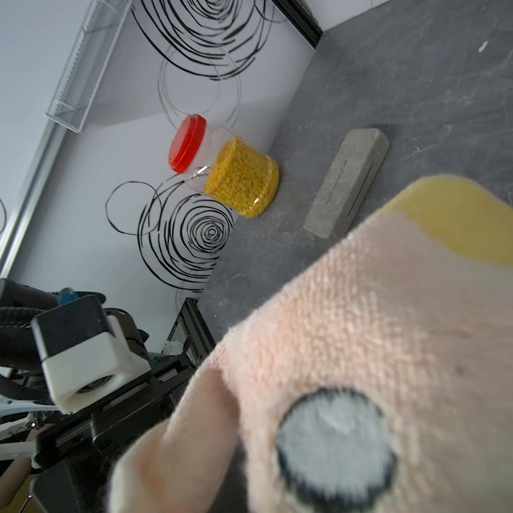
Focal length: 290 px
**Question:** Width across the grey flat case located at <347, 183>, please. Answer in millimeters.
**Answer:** I'd estimate 69 mm.

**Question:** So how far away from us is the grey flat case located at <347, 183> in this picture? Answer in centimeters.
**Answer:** 40.8 cm from the camera.

